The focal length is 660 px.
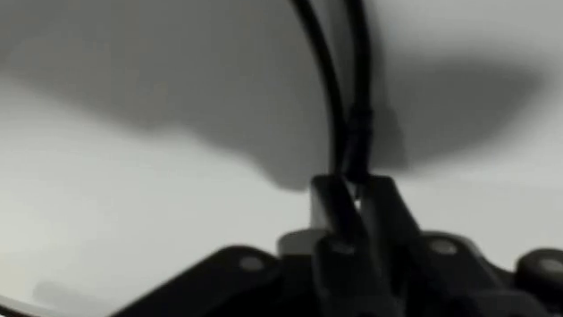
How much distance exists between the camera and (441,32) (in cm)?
14.5

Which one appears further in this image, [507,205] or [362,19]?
[507,205]

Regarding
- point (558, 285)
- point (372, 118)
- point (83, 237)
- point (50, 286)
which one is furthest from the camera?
point (50, 286)

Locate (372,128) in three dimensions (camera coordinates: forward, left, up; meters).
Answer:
(0.166, -0.023, 0.008)

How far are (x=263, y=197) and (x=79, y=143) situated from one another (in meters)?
0.06

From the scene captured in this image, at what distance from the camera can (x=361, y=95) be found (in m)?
0.16

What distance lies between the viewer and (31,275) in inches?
10.14

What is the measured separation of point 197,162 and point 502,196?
85mm

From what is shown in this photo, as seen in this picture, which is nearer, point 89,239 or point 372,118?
point 372,118

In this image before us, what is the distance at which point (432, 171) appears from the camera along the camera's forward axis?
0.18m

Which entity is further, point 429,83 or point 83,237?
point 83,237

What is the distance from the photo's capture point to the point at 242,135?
7.02 inches

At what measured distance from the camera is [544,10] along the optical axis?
0.14 metres

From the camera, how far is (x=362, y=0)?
0.463 ft

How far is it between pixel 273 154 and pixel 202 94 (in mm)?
27

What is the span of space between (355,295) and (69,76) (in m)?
0.10

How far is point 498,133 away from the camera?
16.5 cm

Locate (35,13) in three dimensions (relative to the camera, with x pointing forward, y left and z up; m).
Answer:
(0.158, 0.061, 0.036)

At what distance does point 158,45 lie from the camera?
0.16 m

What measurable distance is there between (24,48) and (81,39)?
0.70 inches

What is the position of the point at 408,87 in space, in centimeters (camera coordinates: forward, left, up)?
(15.8, -3.0, 1.7)

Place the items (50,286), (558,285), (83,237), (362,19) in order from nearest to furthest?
1. (558,285)
2. (362,19)
3. (83,237)
4. (50,286)

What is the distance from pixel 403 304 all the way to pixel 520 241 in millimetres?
74
